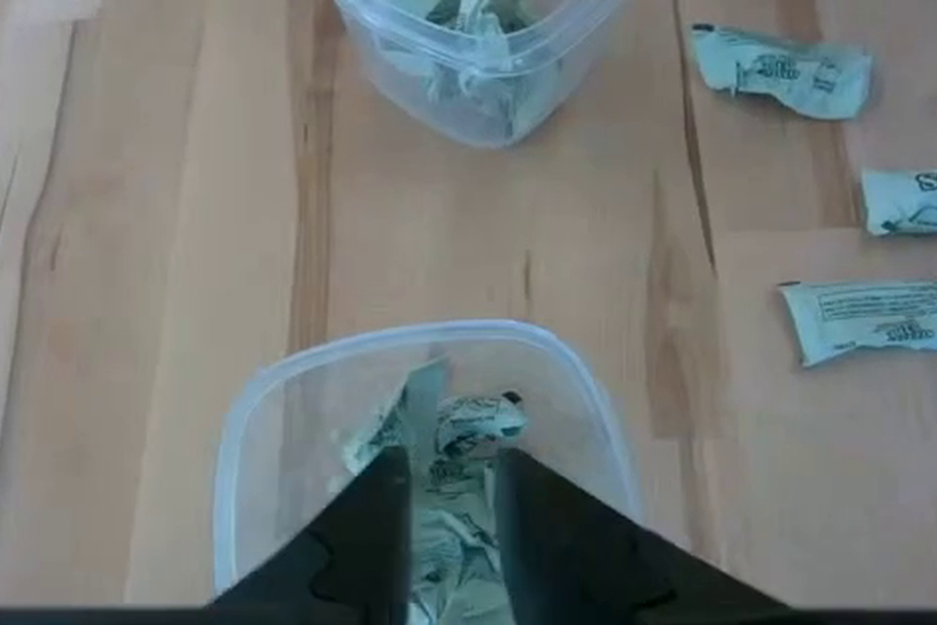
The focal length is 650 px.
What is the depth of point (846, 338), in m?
0.172
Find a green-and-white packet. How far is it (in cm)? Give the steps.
Pixel: (814, 76)
Opposite edges: (698, 61), (871, 88)
Span in pixels = sqrt((871 - 698)^2 + (88 - 61)^2) = 175 px
Actual span ≈ 5.2 cm
Distance = focal length * actual span / span in pixels = 650 * 5.2 / 175 = 19.3 cm
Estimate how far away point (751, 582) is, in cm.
16.6
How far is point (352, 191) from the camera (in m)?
0.217
